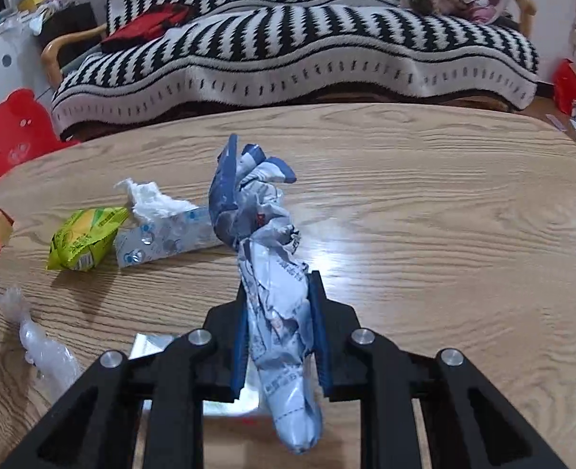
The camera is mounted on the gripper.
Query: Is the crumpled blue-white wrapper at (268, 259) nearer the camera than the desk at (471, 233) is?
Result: yes
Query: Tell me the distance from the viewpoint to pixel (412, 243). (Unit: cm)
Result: The depth is 21.8 centimeters.
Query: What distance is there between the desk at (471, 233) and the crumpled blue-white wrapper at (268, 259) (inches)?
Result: About 7.6 inches apart.
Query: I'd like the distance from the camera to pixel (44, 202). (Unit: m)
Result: About 0.318 meters.
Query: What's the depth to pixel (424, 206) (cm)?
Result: Maybe 24.0 centimeters.
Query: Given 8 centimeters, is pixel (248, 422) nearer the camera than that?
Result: no
